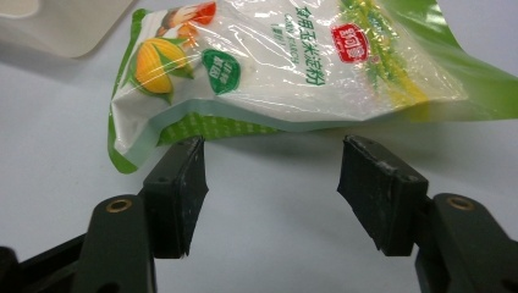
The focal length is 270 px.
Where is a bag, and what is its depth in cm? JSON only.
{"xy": [287, 67], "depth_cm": 15.1}
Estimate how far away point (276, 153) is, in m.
0.16
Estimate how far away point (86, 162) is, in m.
0.18
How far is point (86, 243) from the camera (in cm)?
5.5
